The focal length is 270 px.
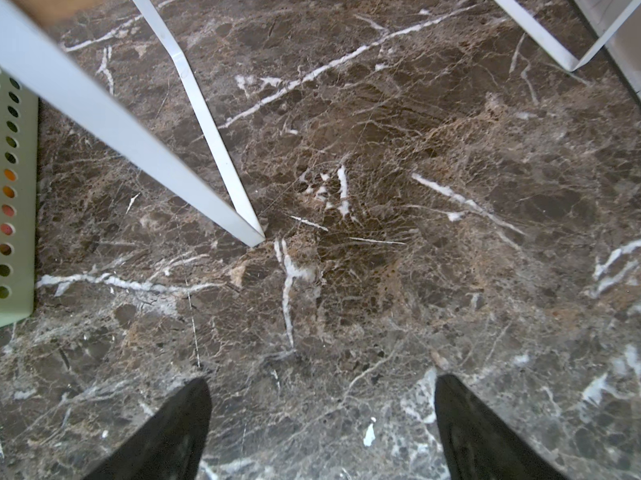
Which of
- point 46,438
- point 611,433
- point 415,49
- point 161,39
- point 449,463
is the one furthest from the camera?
point 161,39

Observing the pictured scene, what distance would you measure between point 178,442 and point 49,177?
0.27 m

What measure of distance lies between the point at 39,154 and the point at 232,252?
8.21 inches

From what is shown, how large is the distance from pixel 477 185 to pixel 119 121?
8.28 inches

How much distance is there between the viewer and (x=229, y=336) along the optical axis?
186 mm

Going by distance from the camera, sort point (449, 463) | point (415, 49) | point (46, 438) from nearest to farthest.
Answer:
point (449, 463), point (46, 438), point (415, 49)

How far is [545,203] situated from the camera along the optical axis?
0.618 ft

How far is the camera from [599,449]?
0.491ft

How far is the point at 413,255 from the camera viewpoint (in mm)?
188

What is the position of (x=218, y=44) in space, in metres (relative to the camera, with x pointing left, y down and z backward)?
(0.099, -0.178, -0.260)

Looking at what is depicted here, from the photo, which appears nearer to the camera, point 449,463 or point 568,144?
point 449,463

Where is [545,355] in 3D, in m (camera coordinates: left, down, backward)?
(-0.139, 0.066, -0.164)

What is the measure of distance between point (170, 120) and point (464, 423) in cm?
28.3

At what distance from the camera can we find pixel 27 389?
191 millimetres

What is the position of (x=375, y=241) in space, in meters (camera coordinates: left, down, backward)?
(-0.040, 0.001, -0.194)

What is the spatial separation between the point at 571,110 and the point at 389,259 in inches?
7.16

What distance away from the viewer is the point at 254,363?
7.09 inches

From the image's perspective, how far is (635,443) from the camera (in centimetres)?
14.9

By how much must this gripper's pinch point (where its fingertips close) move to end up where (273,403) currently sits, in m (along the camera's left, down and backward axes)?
(0.030, 0.048, -0.078)

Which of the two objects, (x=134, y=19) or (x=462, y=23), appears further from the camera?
(x=134, y=19)

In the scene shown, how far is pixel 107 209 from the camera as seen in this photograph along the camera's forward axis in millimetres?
223

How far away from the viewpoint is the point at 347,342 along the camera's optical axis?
7.00 inches

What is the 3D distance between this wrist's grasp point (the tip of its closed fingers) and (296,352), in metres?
0.09

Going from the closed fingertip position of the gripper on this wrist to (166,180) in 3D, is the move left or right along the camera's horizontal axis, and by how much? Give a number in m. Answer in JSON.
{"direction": "left", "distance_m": 0.059}

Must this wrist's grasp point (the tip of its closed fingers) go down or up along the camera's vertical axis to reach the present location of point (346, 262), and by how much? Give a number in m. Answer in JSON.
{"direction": "up", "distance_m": 0.035}

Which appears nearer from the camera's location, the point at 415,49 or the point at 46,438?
the point at 46,438

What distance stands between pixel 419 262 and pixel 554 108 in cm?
16.1
